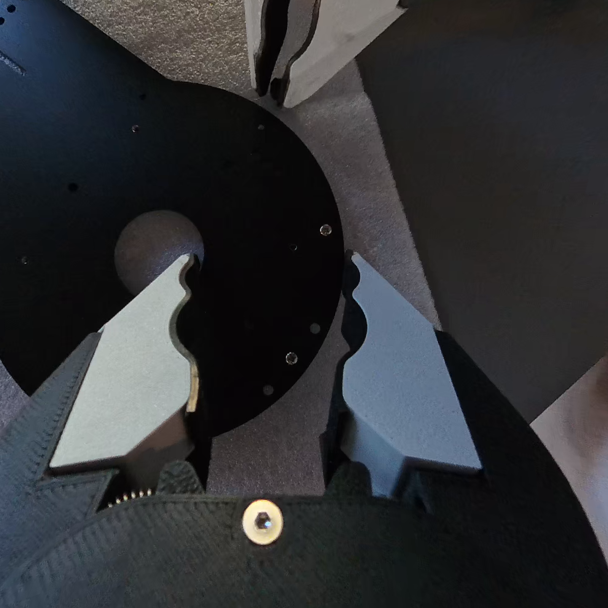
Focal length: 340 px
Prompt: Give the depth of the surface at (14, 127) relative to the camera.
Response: 5.5 inches

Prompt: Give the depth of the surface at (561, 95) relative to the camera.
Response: 6.6 inches

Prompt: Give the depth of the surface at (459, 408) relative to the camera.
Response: 3.0 inches

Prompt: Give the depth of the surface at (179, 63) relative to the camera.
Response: 5.9 inches

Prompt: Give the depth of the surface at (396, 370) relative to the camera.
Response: 3.3 inches

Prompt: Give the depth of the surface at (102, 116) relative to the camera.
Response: 5.6 inches

